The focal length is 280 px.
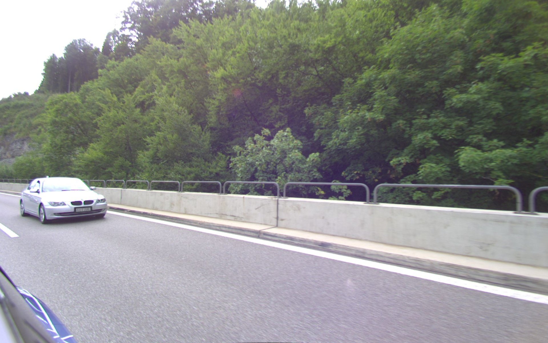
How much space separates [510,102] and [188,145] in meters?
12.6

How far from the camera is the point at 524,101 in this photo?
6.87 meters

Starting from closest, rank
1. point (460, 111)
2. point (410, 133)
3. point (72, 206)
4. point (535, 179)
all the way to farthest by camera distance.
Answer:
point (535, 179)
point (460, 111)
point (410, 133)
point (72, 206)

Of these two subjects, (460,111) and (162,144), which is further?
(162,144)

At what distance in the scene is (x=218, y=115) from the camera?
1576 cm

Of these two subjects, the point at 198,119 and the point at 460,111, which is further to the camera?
the point at 198,119

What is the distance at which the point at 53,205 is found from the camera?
10.2 metres

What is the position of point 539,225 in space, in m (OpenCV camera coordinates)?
(3.81, 0.76, 4.02)

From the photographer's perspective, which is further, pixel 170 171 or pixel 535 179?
pixel 170 171

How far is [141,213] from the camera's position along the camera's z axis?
10.5 meters

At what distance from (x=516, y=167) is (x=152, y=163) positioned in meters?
17.2

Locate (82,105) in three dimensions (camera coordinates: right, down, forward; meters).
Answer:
(-23.76, -7.97, 36.08)

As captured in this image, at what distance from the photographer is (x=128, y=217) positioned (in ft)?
34.2

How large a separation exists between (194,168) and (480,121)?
34.8 ft

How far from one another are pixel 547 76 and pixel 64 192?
50.1 feet

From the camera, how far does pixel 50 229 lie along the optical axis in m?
8.24

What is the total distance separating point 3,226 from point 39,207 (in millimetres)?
1223

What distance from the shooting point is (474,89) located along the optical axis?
671cm

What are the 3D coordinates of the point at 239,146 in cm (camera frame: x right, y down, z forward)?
(-159, -120, 1470)

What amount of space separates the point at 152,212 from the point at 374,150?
8250mm

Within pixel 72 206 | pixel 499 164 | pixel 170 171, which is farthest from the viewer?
pixel 170 171

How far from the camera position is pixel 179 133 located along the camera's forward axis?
47.2 feet

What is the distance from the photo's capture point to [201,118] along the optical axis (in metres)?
20.3
